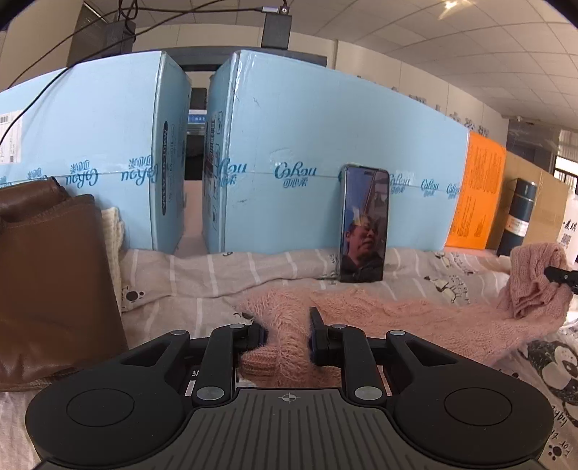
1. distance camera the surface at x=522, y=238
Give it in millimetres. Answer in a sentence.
The z-distance from the camera to the surface at x=522, y=238 is 516 mm.
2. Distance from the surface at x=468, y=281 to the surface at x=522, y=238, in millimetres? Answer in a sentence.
The surface at x=468, y=281 lies at a distance from the surface at x=522, y=238 of about 381 mm.
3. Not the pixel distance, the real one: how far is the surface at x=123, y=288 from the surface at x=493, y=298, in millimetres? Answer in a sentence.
distance from the surface at x=123, y=288 to the surface at x=493, y=298 is roughly 525 mm
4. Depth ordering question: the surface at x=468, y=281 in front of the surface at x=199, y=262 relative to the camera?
No.
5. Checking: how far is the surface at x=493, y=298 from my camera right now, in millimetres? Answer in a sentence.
Relative to the camera, the surface at x=493, y=298 sits at a depth of 347 mm.
